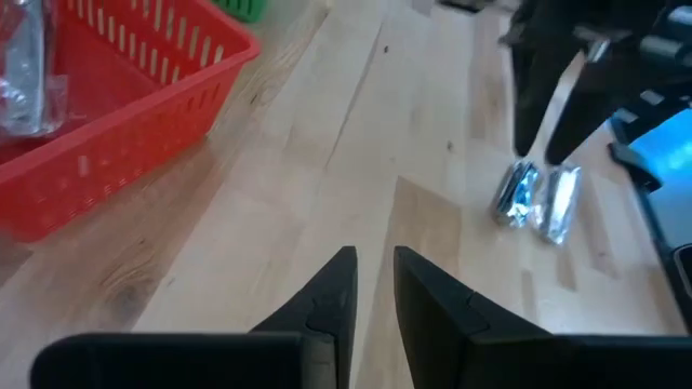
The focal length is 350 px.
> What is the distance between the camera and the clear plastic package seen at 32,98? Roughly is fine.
Around 14 centimeters.
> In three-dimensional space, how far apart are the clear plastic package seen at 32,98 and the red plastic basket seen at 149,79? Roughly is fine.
Around 5 centimeters.
